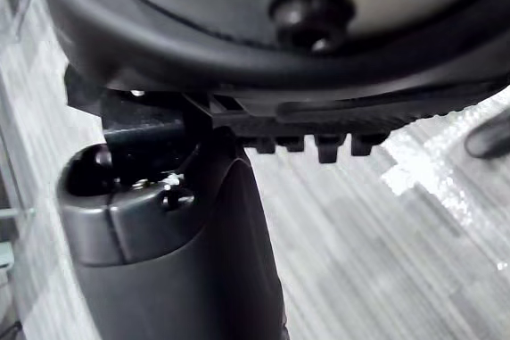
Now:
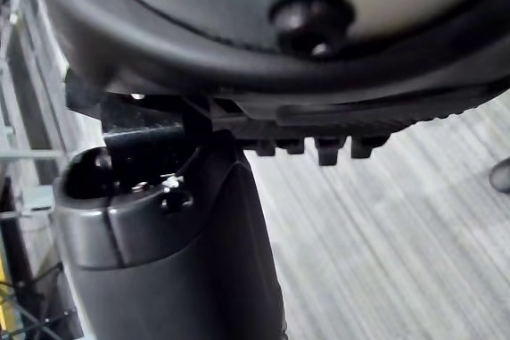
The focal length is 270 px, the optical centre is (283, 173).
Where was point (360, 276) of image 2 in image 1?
[295, 303]
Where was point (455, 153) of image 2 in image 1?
[346, 192]
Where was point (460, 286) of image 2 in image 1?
[369, 306]
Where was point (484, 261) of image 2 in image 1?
[382, 282]
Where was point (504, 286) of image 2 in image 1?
[400, 302]
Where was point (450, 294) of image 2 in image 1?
[363, 313]
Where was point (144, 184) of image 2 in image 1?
on the gripper
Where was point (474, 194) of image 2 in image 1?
[365, 225]
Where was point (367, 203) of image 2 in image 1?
[291, 238]
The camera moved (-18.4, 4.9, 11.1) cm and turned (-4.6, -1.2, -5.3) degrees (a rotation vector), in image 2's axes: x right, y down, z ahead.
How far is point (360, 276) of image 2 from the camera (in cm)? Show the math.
Same point in image 1: (295, 303)
Lens distortion: small
With the camera's turn undone = (295, 303) rotated by (4.6, 1.2, 5.3) degrees = (289, 278)
Shift in x = 289 - 360 = -71 px
Pixels from centre = 289 - 283 = 6 px
Depth = (focal length × move right - pixels from centre × move ahead) / shift = (270 × (-18.4) - 6 × 11.1) / (-71) = (-4968 - 66.6) / (-71) = -5034.6 / (-71) = 70.9 cm
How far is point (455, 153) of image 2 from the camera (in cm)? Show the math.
Same point in image 1: (346, 192)
Lens distortion: small
With the camera's turn undone = (346, 192) rotated by (4.6, 1.2, 5.3) degrees = (351, 176)
Shift in x = 351 - 455 = -104 px
Pixels from centre = 351 - 283 = 68 px
Depth = (focal length × move right - pixels from centre × move ahead) / shift = (270 × (-18.4) - 68 × 11.1) / (-104) = (-4968 - 754.8) / (-104) = -5722.8 / (-104) = 55.0 cm
